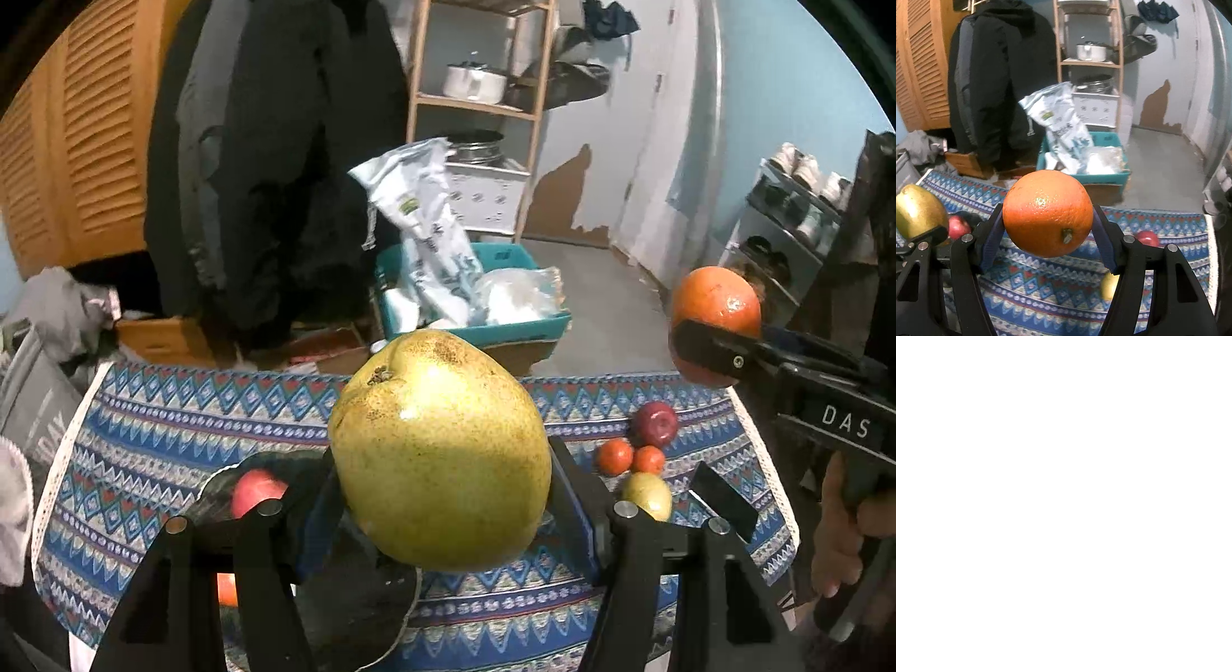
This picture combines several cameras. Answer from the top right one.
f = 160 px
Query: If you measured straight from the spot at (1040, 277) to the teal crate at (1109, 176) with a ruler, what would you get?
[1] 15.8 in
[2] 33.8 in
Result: [1]
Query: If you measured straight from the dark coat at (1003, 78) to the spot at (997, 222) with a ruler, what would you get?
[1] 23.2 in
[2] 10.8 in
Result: [1]
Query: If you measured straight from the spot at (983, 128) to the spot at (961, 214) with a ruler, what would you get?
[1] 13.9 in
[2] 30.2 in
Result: [1]
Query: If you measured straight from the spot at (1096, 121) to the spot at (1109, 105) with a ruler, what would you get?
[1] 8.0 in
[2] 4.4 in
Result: [2]
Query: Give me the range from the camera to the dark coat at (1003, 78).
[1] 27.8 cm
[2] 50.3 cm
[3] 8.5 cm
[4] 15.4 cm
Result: [2]
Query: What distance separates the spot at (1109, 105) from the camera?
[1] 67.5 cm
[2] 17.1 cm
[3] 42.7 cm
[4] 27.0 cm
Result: [1]
